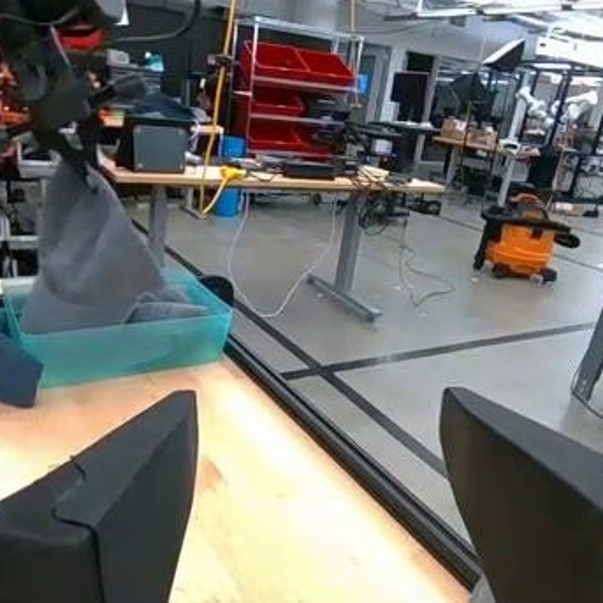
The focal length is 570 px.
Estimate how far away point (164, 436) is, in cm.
8.2
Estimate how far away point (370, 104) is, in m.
5.55
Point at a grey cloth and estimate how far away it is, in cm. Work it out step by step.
Pixel: (101, 269)
Opposite edges: (86, 328), (112, 191)
Apparent span = sqrt((112 - 86)^2 + (328 - 191)^2) = 139 px
Real span ≈ 15.6 cm
Distance = focal length * real span / apparent span = 570 * 15.6 / 139 = 64.0 cm
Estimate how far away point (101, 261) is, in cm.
63.4
